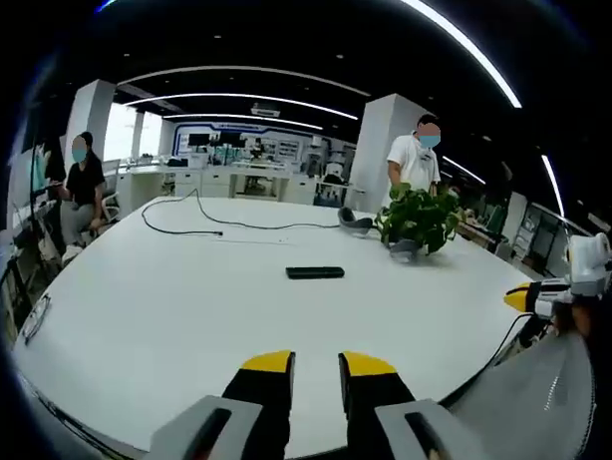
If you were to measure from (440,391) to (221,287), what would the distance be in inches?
17.66

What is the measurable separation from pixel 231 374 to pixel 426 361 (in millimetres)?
317

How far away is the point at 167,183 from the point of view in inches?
100.44

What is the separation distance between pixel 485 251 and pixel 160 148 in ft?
20.79

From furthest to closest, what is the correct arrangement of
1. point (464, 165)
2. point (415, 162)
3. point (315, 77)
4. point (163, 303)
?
1. point (464, 165)
2. point (315, 77)
3. point (415, 162)
4. point (163, 303)

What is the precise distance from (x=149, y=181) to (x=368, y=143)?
11.298 feet

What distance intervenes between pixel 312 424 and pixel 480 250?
4.947 ft

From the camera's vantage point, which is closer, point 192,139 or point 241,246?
point 241,246

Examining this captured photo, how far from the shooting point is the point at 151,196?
2390 millimetres

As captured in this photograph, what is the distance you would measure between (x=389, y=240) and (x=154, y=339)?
80.6 cm

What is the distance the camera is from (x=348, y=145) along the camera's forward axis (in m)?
5.09

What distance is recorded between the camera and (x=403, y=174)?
5.057ft

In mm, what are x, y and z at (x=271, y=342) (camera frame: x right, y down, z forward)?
(-56, 174, 291)

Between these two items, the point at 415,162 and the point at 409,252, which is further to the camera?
the point at 415,162

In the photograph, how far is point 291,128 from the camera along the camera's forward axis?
5.01m

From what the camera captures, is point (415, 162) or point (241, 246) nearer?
point (241, 246)

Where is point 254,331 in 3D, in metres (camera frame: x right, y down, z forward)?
(-0.086, 0.163, 0.306)

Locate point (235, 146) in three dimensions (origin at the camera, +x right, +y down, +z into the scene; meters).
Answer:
(-1.740, -2.073, 4.699)

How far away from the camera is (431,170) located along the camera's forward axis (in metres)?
1.55

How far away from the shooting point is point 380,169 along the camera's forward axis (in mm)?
2829

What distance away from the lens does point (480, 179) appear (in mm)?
3534

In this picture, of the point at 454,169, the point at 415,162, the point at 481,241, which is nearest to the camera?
the point at 415,162

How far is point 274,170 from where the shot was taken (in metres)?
2.78
